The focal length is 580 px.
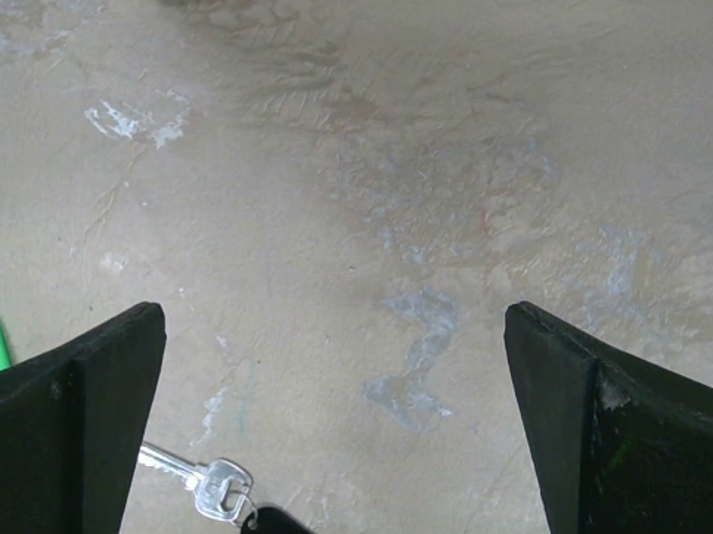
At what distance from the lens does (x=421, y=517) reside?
24.7 centimetres

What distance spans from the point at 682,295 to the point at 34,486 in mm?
240

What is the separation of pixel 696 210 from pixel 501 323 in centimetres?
9.2

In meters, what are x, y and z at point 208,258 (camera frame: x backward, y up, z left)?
(-0.250, 0.004, 0.064)

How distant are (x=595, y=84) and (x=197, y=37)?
0.171 meters

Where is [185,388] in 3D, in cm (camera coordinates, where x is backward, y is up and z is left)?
(-25.1, -5.3, 7.5)

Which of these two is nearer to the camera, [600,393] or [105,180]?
[600,393]

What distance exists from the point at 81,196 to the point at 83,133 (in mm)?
28

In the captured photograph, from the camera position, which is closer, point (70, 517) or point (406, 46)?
point (70, 517)

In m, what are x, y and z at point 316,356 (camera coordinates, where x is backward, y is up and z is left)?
(-0.248, -0.038, 0.017)

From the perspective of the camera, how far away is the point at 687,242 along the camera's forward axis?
24.1 cm

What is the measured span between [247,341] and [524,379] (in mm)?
141

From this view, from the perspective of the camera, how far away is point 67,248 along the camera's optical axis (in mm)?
253

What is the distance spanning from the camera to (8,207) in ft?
0.832

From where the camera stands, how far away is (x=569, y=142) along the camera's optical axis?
0.795 feet

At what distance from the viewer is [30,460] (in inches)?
3.33

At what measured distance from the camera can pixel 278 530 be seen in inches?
9.71

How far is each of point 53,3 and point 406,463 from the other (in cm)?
25.6

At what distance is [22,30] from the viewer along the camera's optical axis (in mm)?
253

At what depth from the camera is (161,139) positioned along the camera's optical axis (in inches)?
9.85
